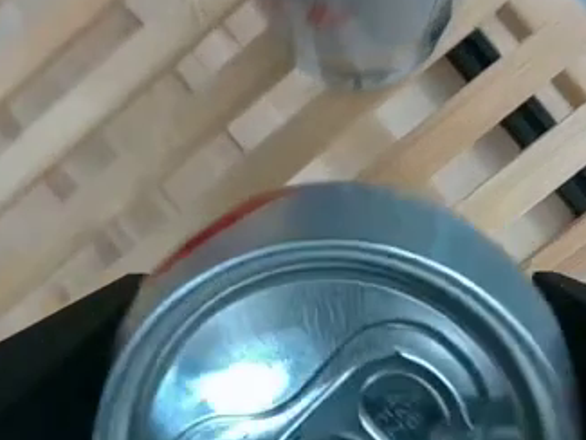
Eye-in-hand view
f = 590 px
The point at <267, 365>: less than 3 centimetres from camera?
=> no
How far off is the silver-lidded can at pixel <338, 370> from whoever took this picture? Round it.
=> Roughly 7 centimetres from the viewpoint.
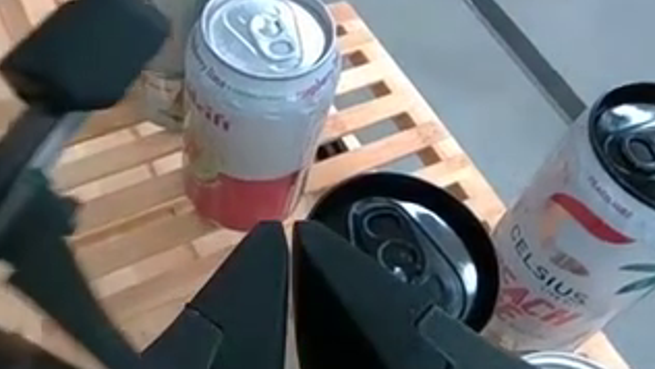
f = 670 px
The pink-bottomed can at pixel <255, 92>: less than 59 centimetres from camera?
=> yes
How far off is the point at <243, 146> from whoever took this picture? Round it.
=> Roughly 28 centimetres from the viewpoint.
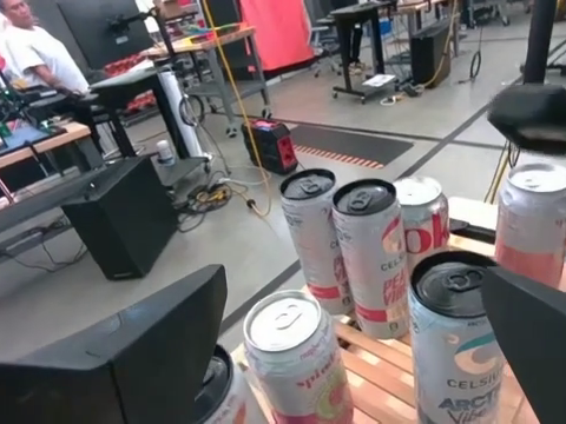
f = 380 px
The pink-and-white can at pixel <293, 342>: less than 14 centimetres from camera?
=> no
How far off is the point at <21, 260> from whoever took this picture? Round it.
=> Roughly 266 centimetres from the viewpoint.
